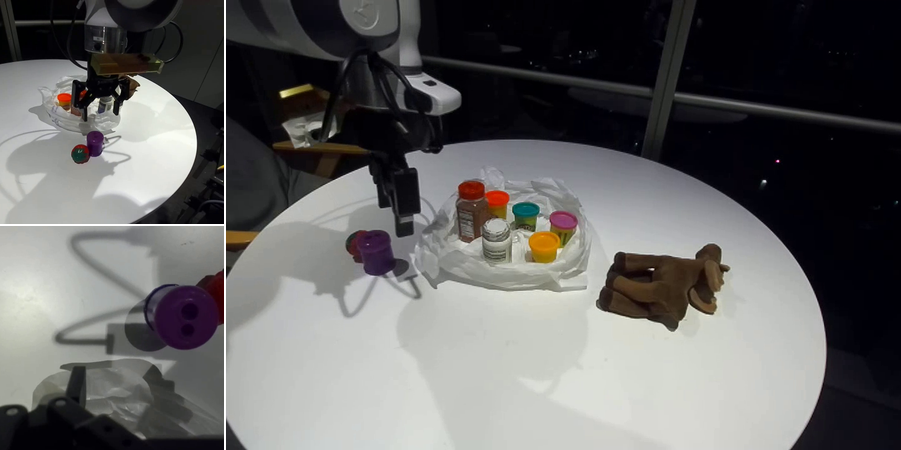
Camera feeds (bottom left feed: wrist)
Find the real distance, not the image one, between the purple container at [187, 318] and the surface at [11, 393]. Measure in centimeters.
Around 17.7 centimeters.
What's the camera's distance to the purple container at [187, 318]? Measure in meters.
Around 0.186 meters.
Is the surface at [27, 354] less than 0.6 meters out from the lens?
Yes.
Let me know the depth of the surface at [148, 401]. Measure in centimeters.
Around 20.7 centimeters.
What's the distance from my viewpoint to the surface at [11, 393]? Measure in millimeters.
Around 258 millimeters.
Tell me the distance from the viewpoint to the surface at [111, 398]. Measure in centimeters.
Around 21.5 centimeters.
